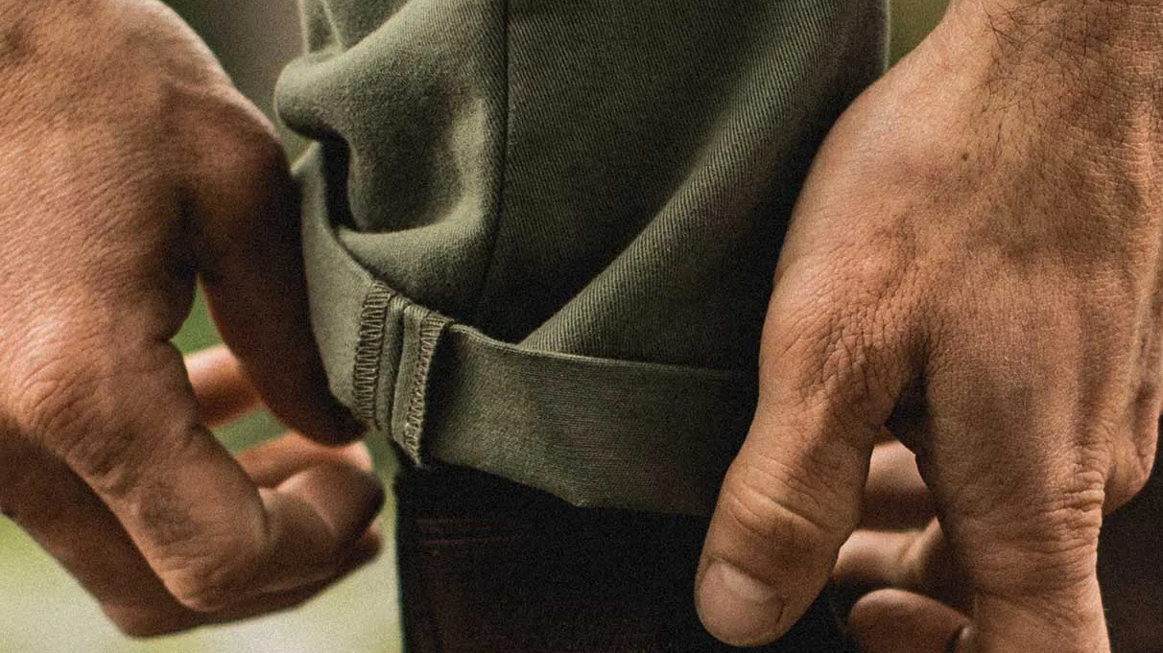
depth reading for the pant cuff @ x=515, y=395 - 64.8 centimeters
